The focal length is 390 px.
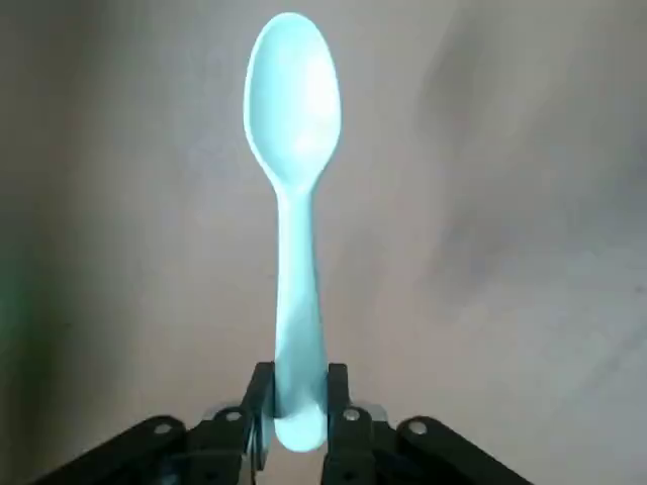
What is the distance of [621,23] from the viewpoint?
199mm

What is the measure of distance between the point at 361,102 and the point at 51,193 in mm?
245

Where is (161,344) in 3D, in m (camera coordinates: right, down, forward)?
(-0.140, 0.086, 0.334)

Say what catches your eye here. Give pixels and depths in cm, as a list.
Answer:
- small pale spoon [293,202]: 13.3 cm

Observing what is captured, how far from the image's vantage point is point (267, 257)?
28.5 cm

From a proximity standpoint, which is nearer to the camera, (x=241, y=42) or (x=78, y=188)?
(x=241, y=42)

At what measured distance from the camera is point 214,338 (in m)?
0.32

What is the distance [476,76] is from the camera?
0.22 m

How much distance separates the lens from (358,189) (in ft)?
0.83

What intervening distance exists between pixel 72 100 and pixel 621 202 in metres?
0.36

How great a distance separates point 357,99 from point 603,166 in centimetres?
14.7

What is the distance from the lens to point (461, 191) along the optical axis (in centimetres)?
24.3

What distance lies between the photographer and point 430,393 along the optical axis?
303 millimetres

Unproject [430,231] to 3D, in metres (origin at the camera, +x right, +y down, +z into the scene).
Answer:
(0.069, -0.008, 0.256)

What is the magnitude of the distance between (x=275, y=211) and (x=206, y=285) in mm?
86

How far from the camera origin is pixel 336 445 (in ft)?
0.30

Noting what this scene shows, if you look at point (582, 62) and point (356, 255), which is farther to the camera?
point (356, 255)

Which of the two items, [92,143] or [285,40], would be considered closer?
[285,40]
